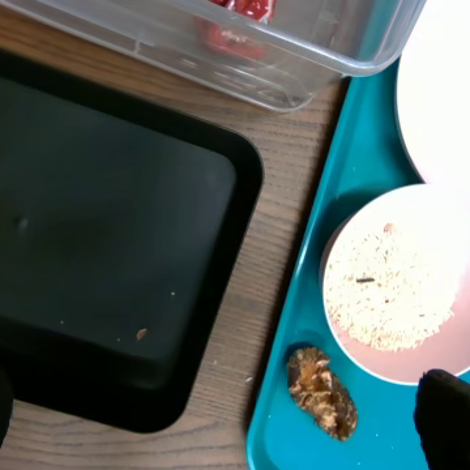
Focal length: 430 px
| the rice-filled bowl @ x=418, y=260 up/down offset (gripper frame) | 0.064 meters down |
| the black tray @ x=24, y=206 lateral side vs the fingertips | left |
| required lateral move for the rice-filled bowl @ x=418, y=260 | right |
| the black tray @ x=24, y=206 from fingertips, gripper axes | 0.122 meters left, 0.030 meters down, 0.180 meters forward |
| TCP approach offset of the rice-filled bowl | 0.172 meters |
